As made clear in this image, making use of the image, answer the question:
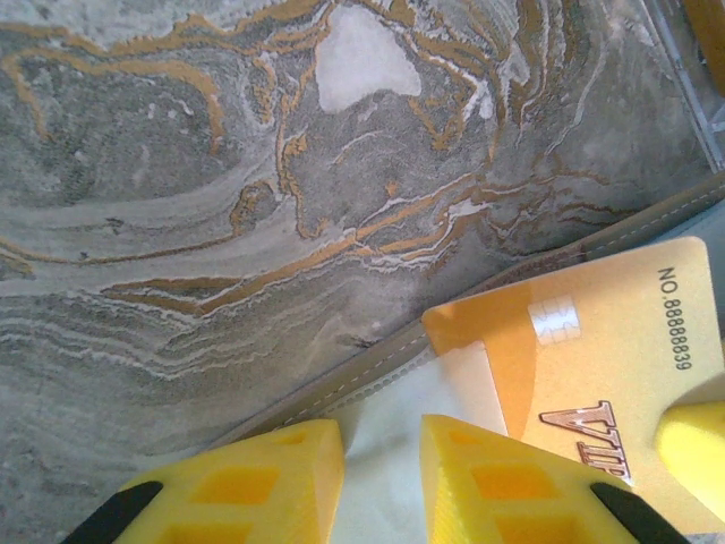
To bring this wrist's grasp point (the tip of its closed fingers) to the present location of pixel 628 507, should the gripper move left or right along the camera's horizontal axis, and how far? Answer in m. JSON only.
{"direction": "right", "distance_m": 0.032}

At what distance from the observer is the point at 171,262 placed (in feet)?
0.249

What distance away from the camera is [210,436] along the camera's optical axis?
0.278 ft

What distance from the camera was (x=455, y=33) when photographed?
8.9cm

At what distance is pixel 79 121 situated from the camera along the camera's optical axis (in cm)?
6.7

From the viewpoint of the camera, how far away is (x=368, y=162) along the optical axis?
8.7 centimetres

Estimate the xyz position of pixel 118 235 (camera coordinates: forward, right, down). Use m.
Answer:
(0.072, -0.041, -0.006)

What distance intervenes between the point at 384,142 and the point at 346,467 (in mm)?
69

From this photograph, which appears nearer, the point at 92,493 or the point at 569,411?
the point at 92,493

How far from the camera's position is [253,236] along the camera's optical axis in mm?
81

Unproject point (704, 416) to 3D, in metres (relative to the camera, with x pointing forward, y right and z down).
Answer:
(0.090, 0.069, 0.030)

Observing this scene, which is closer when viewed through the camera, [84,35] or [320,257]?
[84,35]

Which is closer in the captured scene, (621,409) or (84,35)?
(84,35)

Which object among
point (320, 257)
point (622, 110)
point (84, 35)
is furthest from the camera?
point (622, 110)

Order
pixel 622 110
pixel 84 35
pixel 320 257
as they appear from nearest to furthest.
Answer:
pixel 84 35, pixel 320 257, pixel 622 110

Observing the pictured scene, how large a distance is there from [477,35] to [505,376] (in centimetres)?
7.3

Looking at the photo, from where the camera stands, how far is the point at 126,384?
0.077 metres

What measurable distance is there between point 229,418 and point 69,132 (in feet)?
0.184

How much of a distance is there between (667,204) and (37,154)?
0.134m

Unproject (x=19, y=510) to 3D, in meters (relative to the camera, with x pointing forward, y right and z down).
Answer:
(0.074, -0.058, 0.040)

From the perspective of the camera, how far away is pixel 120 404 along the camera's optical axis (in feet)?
0.252

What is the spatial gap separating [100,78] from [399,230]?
0.189 feet

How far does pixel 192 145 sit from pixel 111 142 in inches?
0.47

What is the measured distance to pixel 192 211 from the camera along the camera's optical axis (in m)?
0.076

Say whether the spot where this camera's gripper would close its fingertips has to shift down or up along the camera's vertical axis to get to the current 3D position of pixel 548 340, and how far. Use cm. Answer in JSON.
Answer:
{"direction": "up", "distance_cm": 2.1}

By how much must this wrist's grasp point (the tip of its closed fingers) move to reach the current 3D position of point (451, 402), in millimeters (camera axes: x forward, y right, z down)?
(9, 18, -5)

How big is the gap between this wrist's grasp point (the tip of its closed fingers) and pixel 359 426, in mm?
4
